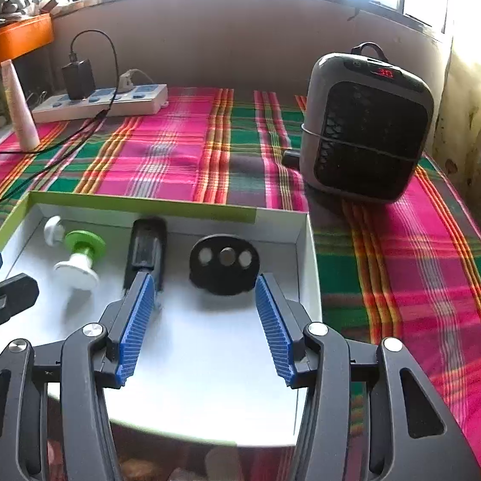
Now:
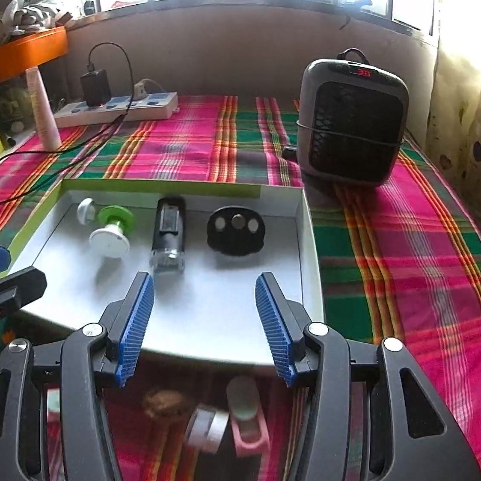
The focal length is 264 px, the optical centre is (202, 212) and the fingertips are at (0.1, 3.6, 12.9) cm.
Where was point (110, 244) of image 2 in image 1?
[76, 278]
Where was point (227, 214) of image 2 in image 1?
[214, 246]
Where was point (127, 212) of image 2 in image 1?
[96, 238]
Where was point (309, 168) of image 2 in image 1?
[313, 181]
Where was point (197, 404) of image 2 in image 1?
[173, 469]
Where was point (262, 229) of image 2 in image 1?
[255, 263]
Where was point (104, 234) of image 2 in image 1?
[68, 268]
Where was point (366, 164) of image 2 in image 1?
[377, 178]
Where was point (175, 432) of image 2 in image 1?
out of view
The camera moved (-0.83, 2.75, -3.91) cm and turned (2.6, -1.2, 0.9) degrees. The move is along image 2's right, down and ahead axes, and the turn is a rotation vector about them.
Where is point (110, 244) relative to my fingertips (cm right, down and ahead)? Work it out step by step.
Same point in image 1: (76, 278)
Lens distortion: too large to triangulate
Depth by eye ≈ 20.1 cm
Right of the camera ≈ -7.4 cm
Down from the camera ≈ 2.5 cm
From the fingertips = (right, down, depth) − fingertips = (-7.4, 2.5, 20.1) − (0.1, 3.6, 12.9) = (-7.5, -1.1, 7.2) cm
Between the fingers? no
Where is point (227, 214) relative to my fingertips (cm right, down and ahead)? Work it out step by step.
Same point in image 1: (214, 246)
Lens distortion: small
Without the rotation = (214, 246) rotated by (-2.6, 1.2, -0.9) degrees = (220, 258)
Parallax in y = 258 − 214 = 44 px
Pixels from centre = 258 − 212 = 46 px
Depth = (focal length × move down − pixels from centre × move ahead) ÷ parallax = (264 × 2.75 − 46 × (-3.91)) ÷ 44 = (726 − (-179.86)) ÷ 44 = 905.86 ÷ 44 = 20.6 cm
Right of the camera = (x − centre x) × depth ÷ focal length = (227 − 202) × 20.6 ÷ 264 = 2.0 cm
Down from the camera = (y − centre y) × depth ÷ focal length = (214 − 212) × 20.6 ÷ 264 = 0.2 cm
From the fingertips = (right, down, depth) − fingertips = (2.0, 0.2, 20.6) − (0.1, 3.6, 12.9) = (1.9, -3.4, 7.7) cm
Between the fingers? no
